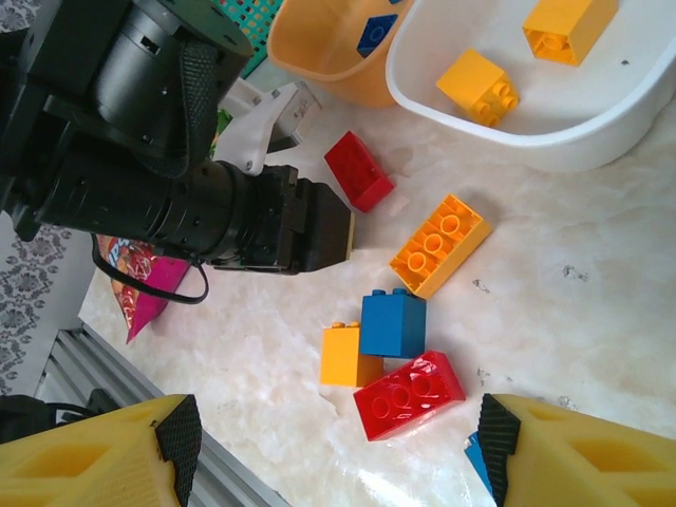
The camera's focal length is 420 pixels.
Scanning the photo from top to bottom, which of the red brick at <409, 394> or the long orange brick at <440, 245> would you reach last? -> the red brick
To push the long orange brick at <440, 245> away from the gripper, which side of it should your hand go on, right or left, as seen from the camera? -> left
